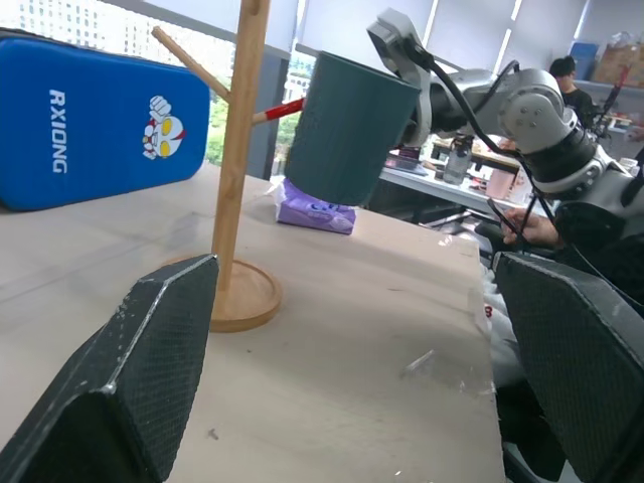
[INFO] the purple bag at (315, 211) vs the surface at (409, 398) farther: The purple bag at (315, 211).
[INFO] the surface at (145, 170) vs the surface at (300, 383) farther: The surface at (145, 170).
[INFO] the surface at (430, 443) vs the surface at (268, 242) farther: The surface at (268, 242).
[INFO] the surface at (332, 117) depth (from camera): 28.7 centimetres.
